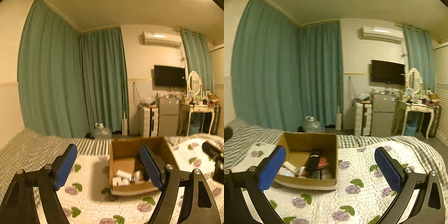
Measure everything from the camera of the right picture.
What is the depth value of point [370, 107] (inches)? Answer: 66.4 inches, roughly.
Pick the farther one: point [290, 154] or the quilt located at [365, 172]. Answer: It's point [290, 154].
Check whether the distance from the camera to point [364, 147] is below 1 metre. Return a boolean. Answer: true
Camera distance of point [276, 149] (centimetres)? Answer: It's roughly 8.5 centimetres from the lens.
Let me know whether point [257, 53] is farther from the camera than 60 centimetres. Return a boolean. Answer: true
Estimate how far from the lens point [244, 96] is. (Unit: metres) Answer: Approximately 0.863 metres.
